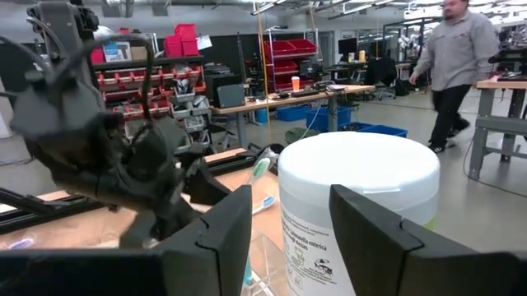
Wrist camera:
If a sideways scanning beam hits the tall white canister @ (x=381, y=164) after the toothbrush @ (x=264, y=205), is it travelling toward the left or right?
A. right
B. left
Answer: A
Which way could the toothbrush @ (x=264, y=205) slide in the image and risk hitting the tall white canister @ (x=381, y=164), right or left?
A. right
B. left
Answer: A
Considering only the tall white canister @ (x=381, y=164) and the toothbrush @ (x=264, y=205), is the tall white canister @ (x=381, y=164) in the background or the foreground?
A. the foreground
B. the background
Answer: A
